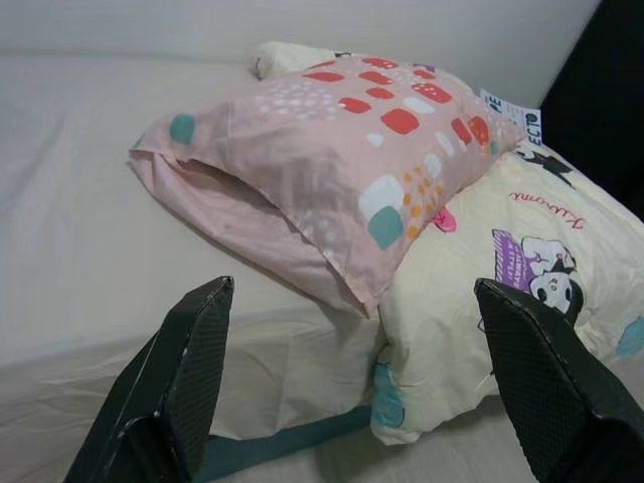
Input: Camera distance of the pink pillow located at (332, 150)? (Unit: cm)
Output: 49.4
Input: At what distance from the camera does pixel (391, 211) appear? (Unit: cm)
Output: 47.7
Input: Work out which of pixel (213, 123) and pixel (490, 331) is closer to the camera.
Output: pixel (490, 331)
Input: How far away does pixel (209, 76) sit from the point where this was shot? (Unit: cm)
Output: 89.5
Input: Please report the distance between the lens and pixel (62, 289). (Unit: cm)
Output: 42.8
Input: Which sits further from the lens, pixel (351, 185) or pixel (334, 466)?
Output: pixel (334, 466)
